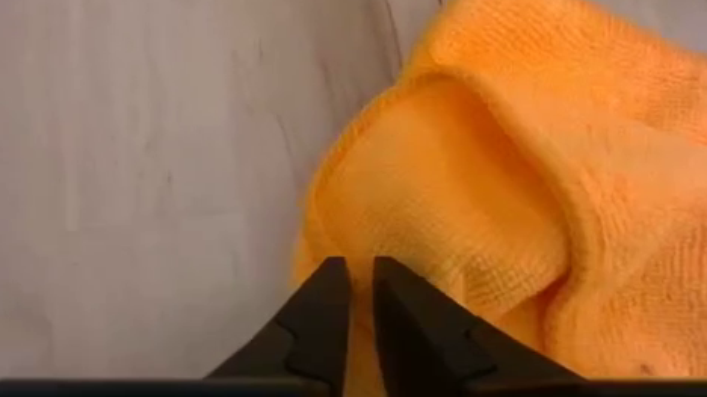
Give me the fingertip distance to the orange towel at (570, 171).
~5.1 cm.
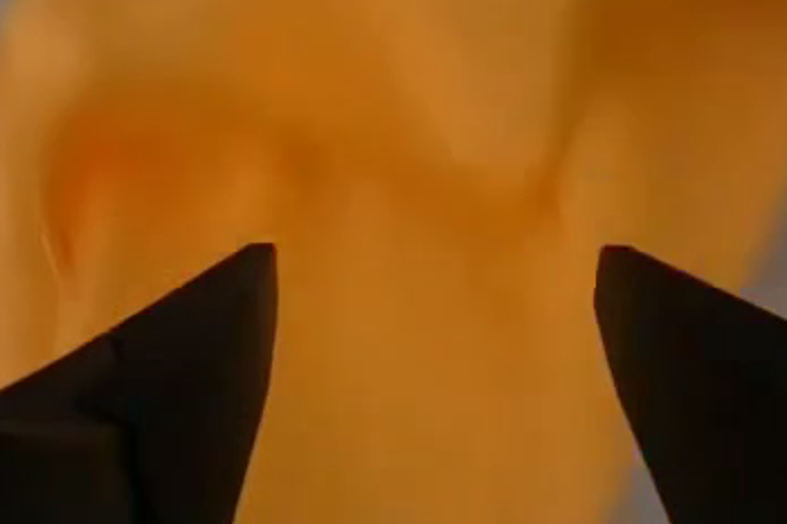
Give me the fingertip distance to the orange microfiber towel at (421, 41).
~8.1 cm.
